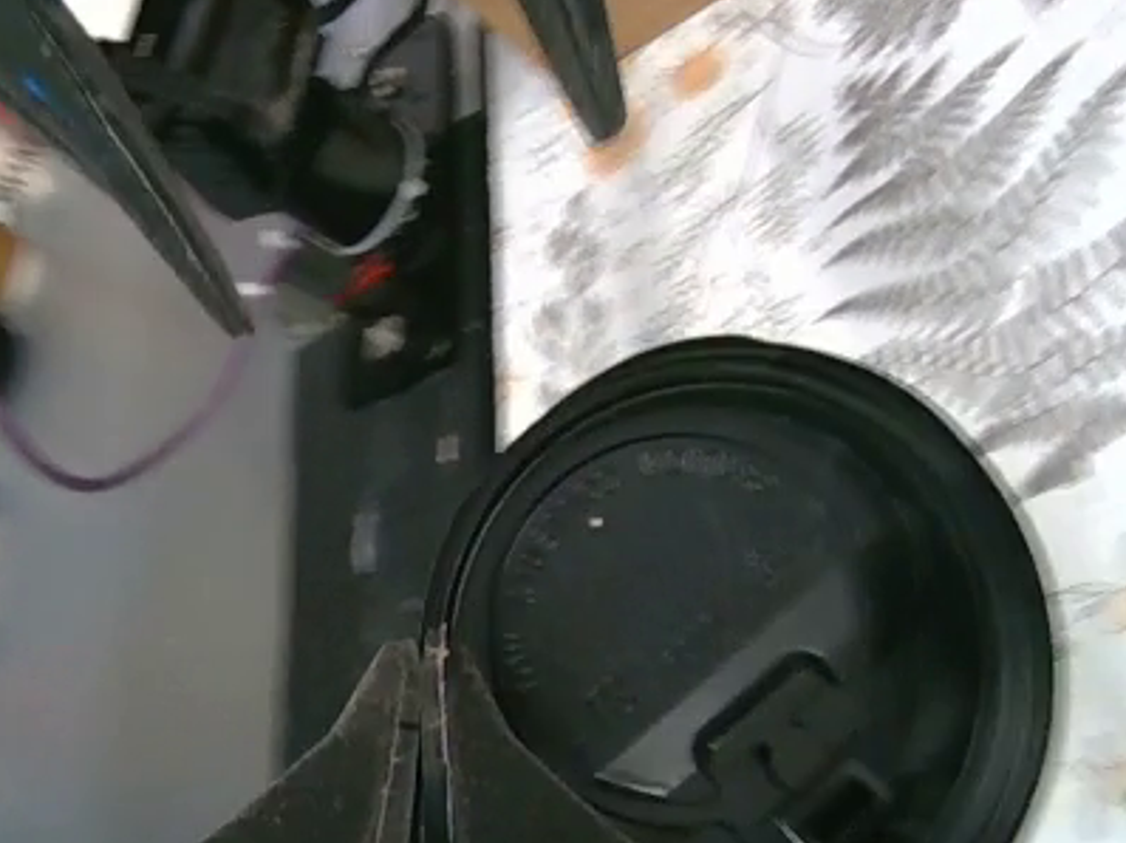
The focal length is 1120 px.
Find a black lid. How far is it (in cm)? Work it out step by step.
Pixel: (739, 592)
Endpoints: (431, 598), (1042, 598)
Size in pixels = 1042 - 431 = 611 px
True size ≈ 9.1 cm
Distance from the camera = focal length * true size / size in pixels = 1120 * 9.1 / 611 = 16.7 cm
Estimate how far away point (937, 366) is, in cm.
30.4
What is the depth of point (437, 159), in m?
0.502
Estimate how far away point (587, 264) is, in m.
0.418
